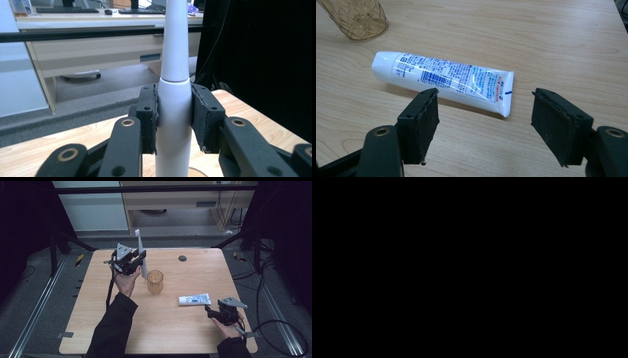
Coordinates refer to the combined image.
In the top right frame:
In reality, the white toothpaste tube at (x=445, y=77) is 0.040 metres wide.
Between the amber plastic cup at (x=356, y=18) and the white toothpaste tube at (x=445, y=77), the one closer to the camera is the white toothpaste tube.
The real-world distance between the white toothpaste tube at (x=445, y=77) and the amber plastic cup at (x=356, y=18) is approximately 0.184 metres.
